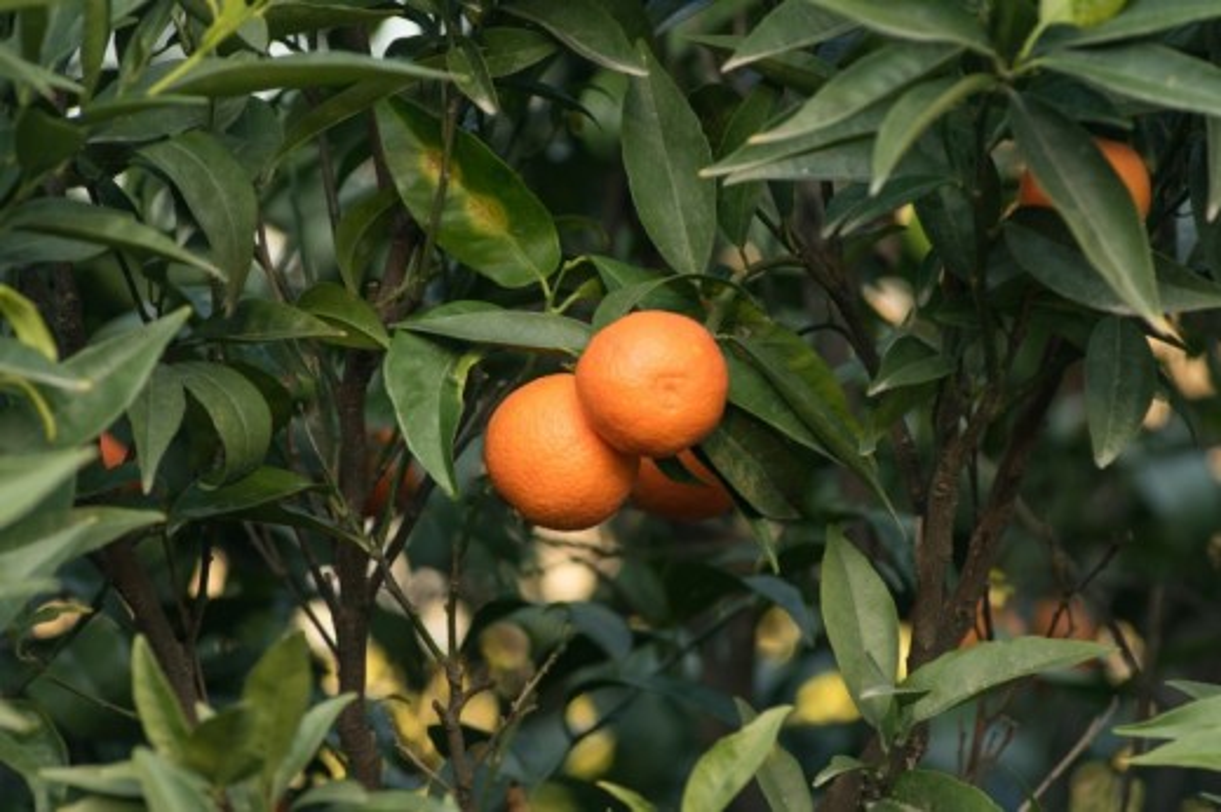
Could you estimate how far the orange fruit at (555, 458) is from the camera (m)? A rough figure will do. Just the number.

1.4

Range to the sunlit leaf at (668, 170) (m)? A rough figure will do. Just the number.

1.4

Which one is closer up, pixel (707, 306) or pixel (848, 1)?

pixel (848, 1)

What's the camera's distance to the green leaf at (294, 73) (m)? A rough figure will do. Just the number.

1.2

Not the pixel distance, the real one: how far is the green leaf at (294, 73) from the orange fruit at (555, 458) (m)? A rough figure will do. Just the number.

0.2

